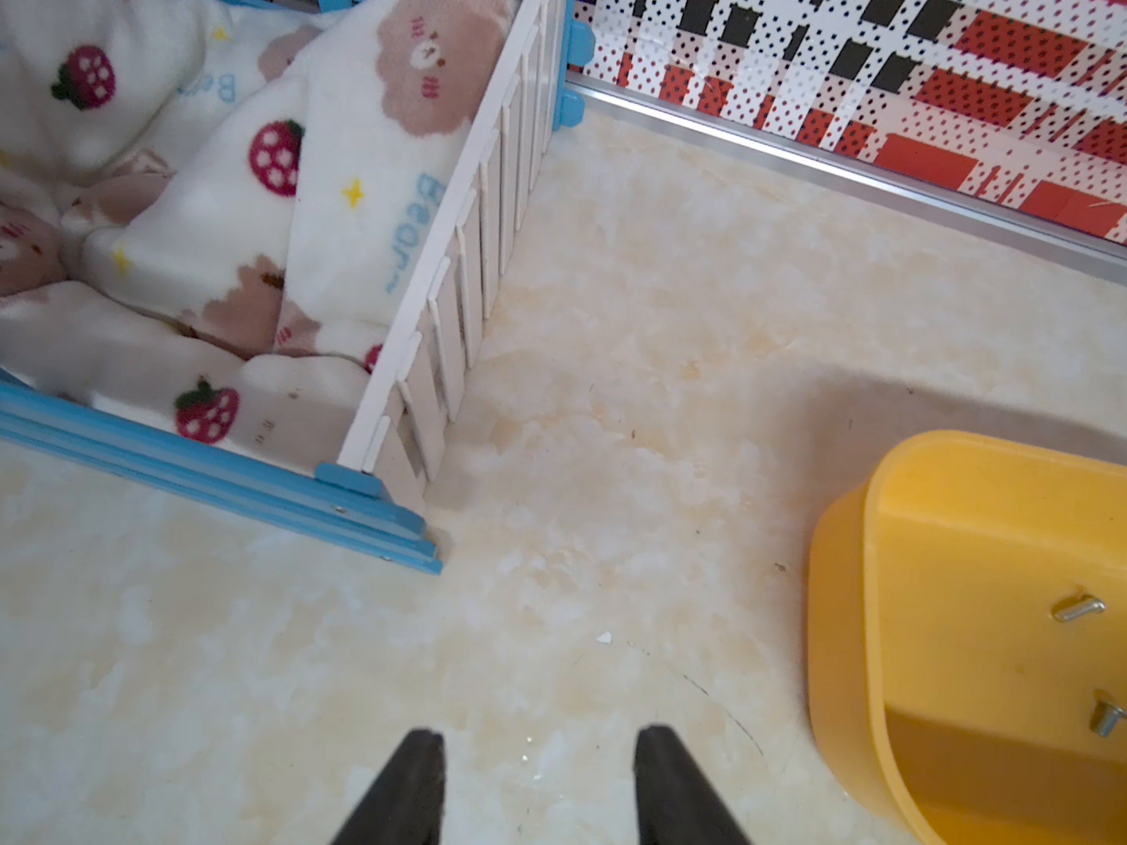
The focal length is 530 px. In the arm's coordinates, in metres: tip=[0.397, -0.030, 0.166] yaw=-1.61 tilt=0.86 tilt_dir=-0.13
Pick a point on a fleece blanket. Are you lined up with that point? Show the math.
Fleece blanket: at (343, 161)
Going straight down, the gripper lands at: (497, 717)
Error right in the image ≈ -0.078 m
Error up in the image ≈ 0.216 m
Image right, in the arm's axes = (cos(yaw), sin(yaw)) = (cos(-1.61), sin(-1.61)) = (-0.039, -0.999)
Image up, in the arm's axes = (-sin(yaw), cos(yaw)) = (0.999, -0.039)
Move = error right * image right + error up * image up = -0.078 * (-0.039, -0.999) + 0.216 * (0.999, -0.039) = (0.219, 0.069) m
Target = tip + move = (0.397, -0.030) + (0.219, 0.069) = (0.616, 0.039) m
Length of the move = sqrt(0.219^2 + 0.069^2) = 0.230 m
Lined up (within 0.02 m)? 0.230 >= 0.02, so no
